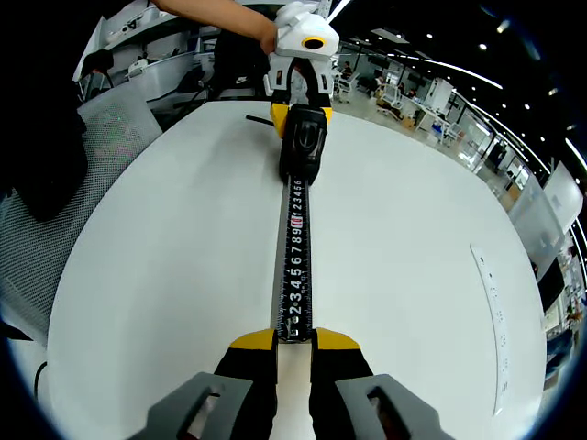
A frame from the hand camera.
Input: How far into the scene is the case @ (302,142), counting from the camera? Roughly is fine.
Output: The camera is 19 cm from the case @ (302,142).
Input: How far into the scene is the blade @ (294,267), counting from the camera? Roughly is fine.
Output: The camera is 14 cm from the blade @ (294,267).
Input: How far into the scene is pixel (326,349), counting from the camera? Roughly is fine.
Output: The camera is 8 cm from pixel (326,349).
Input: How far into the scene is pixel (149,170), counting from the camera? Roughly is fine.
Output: The camera is 21 cm from pixel (149,170).
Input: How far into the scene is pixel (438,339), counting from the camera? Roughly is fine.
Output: The camera is 13 cm from pixel (438,339).
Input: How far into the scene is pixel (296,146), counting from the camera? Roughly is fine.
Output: The camera is 20 cm from pixel (296,146).
